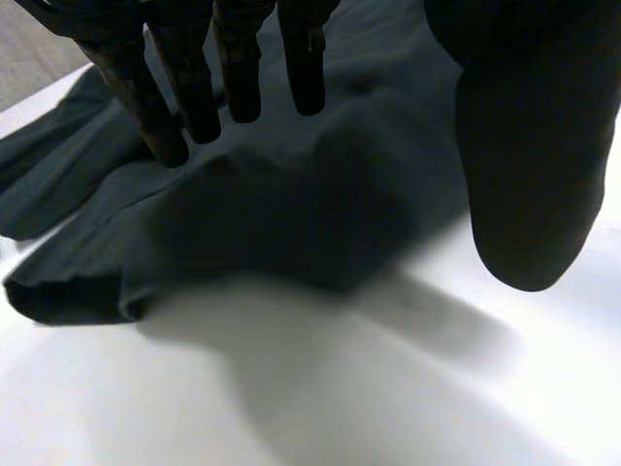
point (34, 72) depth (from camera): 570 mm
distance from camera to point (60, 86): 556 mm
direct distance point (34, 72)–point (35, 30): 58 mm
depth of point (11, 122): 499 mm
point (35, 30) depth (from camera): 555 mm
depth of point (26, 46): 554 mm
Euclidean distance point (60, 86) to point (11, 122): 95 mm
